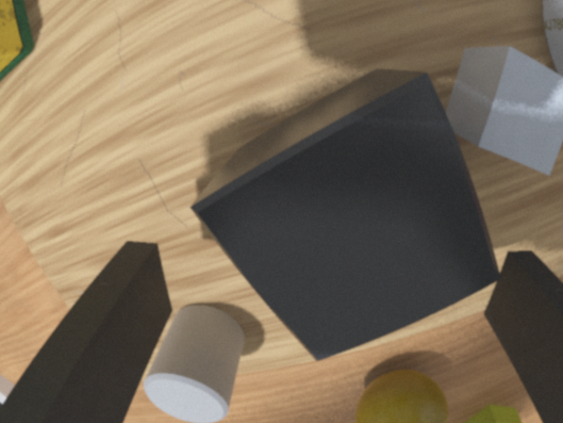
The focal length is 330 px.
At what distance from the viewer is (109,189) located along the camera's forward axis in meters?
0.113

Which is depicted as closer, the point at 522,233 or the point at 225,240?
the point at 225,240

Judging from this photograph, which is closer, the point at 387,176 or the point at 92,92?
the point at 387,176

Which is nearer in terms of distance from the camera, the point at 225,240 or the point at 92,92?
the point at 225,240

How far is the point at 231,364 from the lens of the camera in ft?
0.374

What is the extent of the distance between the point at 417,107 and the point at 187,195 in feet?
0.275

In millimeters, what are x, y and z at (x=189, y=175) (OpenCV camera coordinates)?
(-31, -12, 107)

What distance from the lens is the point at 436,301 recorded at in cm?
6.2

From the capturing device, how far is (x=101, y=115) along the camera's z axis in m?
0.101

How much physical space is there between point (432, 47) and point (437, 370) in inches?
5.72

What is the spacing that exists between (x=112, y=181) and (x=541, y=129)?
137mm

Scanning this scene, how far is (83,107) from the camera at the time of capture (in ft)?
0.327

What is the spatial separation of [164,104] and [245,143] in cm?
3.0

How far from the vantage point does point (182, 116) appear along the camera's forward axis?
9.9 cm

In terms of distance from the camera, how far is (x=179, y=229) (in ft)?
0.382

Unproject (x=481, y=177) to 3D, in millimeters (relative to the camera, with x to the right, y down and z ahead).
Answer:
(68, -11, 97)

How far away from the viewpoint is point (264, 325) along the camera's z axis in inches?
5.23
